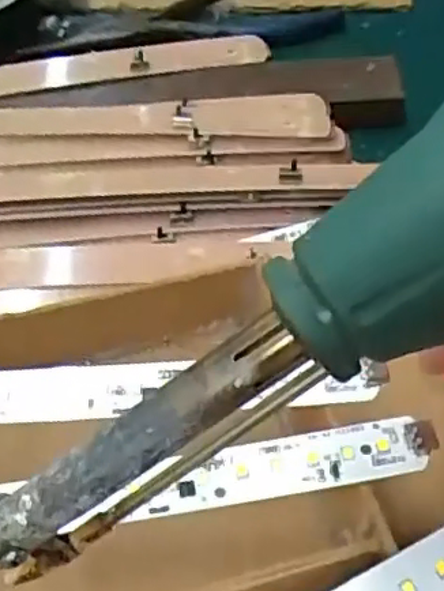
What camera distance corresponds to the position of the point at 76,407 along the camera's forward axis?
22.4 cm

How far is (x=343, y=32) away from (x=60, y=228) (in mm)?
197

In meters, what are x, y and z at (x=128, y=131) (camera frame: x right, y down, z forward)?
(-0.039, -0.067, 0.320)

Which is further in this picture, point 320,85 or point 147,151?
point 320,85

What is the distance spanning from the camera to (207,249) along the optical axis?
0.947ft

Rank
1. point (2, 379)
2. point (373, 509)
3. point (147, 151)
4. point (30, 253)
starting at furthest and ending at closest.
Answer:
1. point (147, 151)
2. point (30, 253)
3. point (2, 379)
4. point (373, 509)

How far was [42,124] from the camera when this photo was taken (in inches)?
12.79

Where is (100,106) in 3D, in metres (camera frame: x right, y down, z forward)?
(-0.052, -0.080, 0.333)

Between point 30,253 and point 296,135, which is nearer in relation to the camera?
point 30,253

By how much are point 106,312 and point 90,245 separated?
4.0cm

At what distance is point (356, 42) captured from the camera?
398mm

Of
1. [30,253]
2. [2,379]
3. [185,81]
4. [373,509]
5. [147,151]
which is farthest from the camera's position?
[185,81]

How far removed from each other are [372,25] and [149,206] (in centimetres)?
18.3

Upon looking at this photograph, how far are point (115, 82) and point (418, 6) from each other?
0.17 metres

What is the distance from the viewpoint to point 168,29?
1.263 feet

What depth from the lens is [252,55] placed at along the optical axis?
1.188ft

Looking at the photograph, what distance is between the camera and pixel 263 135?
319mm

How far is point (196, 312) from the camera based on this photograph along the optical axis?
27.2 cm

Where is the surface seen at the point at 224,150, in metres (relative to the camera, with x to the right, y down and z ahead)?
(0.000, -0.058, 0.316)

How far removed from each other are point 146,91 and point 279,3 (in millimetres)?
107

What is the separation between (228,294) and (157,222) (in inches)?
1.80

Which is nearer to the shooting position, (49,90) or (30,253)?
(30,253)

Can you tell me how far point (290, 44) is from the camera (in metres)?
0.39
